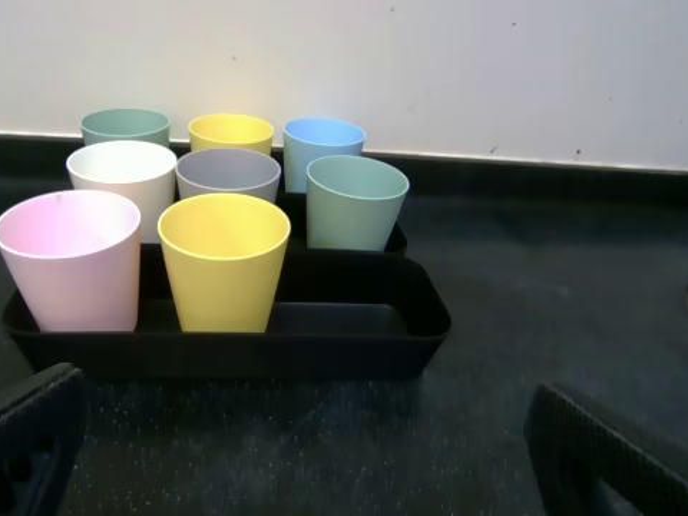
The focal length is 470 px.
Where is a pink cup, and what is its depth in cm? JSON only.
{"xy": [70, 258], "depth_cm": 23.2}
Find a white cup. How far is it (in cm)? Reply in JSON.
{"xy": [122, 169], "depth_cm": 35.8}
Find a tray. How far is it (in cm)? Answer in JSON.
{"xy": [351, 307], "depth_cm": 34.6}
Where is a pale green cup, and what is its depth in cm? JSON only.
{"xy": [357, 198], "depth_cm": 31.1}
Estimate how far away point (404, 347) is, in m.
0.272
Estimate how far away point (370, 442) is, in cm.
25.4
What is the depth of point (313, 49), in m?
0.433
